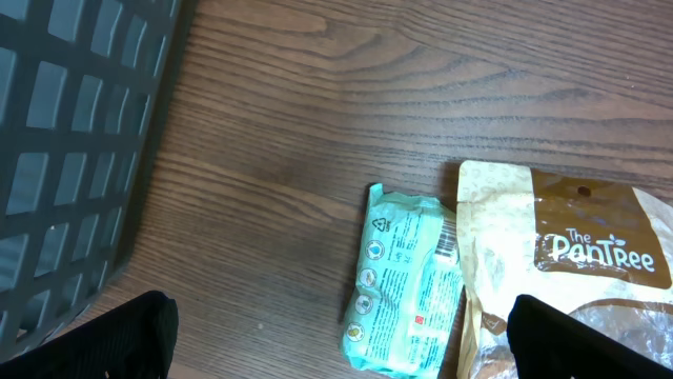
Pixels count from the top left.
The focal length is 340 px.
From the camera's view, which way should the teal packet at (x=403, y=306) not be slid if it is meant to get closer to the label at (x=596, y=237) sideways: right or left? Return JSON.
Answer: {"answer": "left"}
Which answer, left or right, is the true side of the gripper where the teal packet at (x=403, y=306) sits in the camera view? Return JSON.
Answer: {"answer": "right"}
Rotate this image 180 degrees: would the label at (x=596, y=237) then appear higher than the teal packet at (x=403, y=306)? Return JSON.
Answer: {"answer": "no"}
